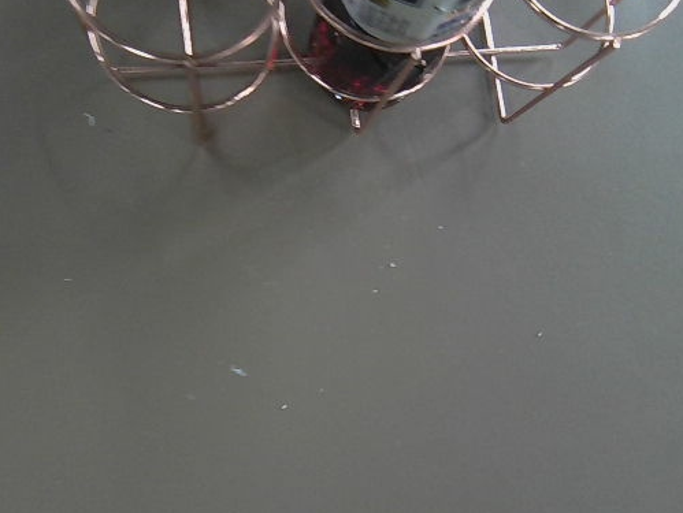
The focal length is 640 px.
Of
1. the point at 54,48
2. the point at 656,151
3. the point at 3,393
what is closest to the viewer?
the point at 3,393

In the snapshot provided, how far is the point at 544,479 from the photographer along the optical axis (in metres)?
0.365

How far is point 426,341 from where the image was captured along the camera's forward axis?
0.361 meters

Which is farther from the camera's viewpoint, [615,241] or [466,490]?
[615,241]

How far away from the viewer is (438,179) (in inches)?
14.66

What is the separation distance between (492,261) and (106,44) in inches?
9.83

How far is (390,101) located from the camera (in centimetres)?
35.7

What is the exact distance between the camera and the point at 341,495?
1.128 ft

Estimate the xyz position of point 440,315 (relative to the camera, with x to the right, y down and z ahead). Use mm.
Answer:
(56, 33, 364)

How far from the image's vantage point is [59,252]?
1.086 ft

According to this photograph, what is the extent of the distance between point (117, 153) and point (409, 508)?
9.85 inches

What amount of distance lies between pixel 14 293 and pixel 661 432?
0.372 meters

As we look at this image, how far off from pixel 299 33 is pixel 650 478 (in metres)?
0.328

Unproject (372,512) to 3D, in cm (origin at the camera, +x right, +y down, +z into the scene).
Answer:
(1.7, 13.8, 34.6)

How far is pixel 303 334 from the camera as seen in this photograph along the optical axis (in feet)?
1.147

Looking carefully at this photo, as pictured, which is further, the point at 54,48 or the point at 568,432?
the point at 568,432

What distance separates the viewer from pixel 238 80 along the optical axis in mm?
356

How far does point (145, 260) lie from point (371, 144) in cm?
14.2

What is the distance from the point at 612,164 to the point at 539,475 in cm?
18.9

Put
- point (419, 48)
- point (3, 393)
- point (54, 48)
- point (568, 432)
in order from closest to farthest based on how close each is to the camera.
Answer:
point (419, 48) → point (3, 393) → point (54, 48) → point (568, 432)

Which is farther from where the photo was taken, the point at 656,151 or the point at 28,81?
the point at 656,151

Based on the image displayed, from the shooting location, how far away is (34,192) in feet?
1.088

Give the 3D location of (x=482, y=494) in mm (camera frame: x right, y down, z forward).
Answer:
(78, 132, 358)
